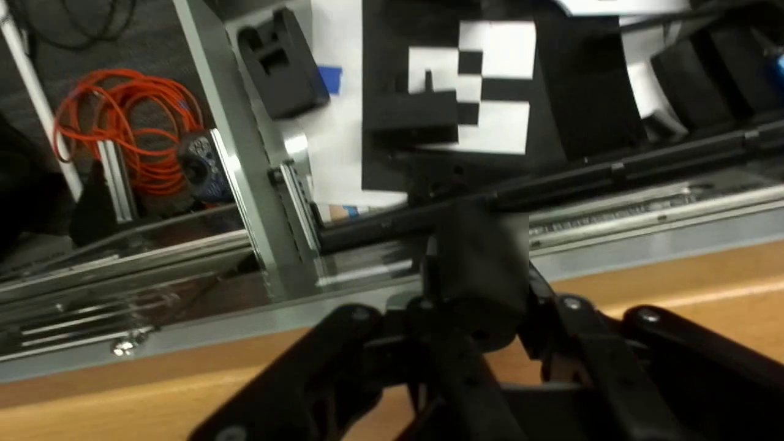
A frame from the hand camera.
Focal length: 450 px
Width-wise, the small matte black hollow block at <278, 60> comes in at 0.05 m.
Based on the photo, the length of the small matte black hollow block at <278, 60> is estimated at 0.08 m.
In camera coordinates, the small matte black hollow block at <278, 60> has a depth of 0.37 m.
